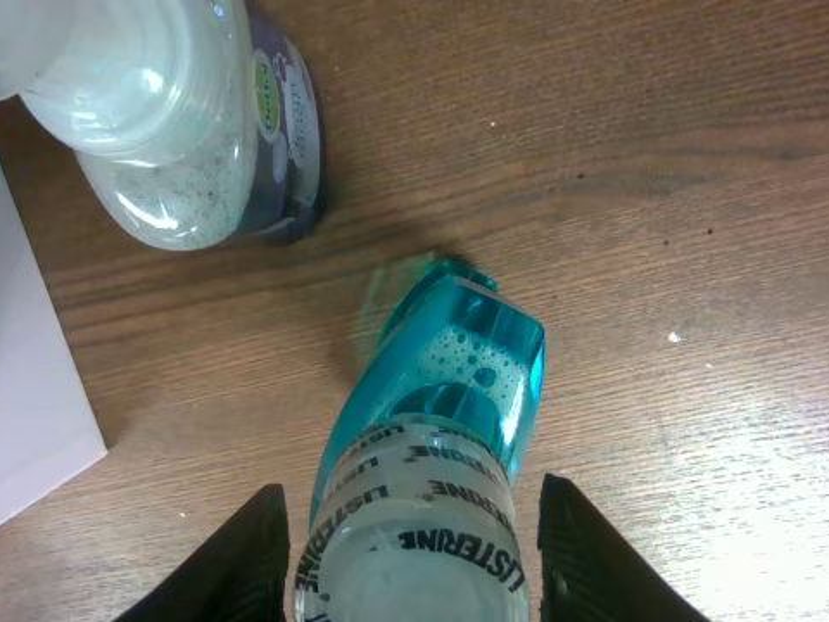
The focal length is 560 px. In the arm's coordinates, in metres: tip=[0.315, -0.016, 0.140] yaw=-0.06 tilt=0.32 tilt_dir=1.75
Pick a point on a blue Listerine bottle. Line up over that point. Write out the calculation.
Blue Listerine bottle: pixel (410, 558)
Going straight down, the gripper lands at: (391, 515)
Error right in the picture ~ 0.005 m
Error up in the picture ~ 0.007 m (measured parallel to the ground, though from here the point appears below the landing spot)
Picture right, in the arm's axes = (cos(yaw), sin(yaw)) = (cos(-0.06), sin(-0.06)) = (0.998, -0.060)
Picture up, in the arm's axes = (-sin(yaw), cos(yaw)) = (0.060, 0.998)
Move = error right * picture right + error up * picture up = 0.005 * (0.998, -0.060) + 0.007 * (0.060, 0.998) = (0.005, 0.007) m
Goal = tip + move = (0.315, -0.016) + (0.005, 0.007) = (0.320, -0.009) m
Length of the move = sqrt(0.005**2 + 0.007**2) = 0.009 m
Already lined up (within 0.02 m)? 0.009 < 0.02, so yes
